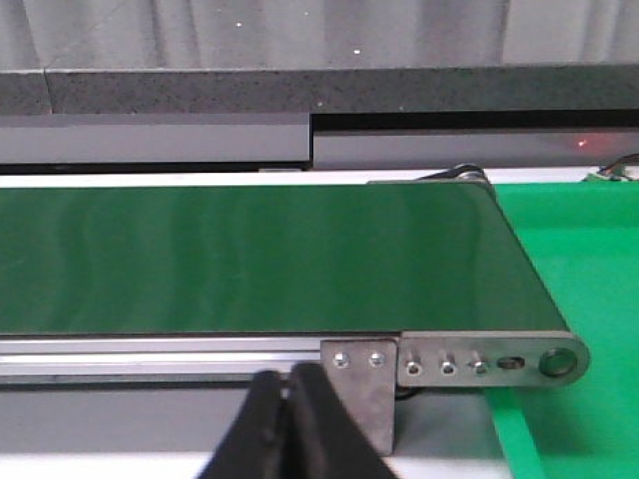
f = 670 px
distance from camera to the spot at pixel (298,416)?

3.7 inches

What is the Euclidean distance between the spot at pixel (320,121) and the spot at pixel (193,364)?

13.5 inches

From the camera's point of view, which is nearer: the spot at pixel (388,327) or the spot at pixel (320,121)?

The spot at pixel (388,327)

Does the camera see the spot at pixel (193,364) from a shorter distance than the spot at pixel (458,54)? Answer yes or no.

Yes

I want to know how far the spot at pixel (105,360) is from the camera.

11.7 inches

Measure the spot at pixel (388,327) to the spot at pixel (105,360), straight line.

5.0 inches

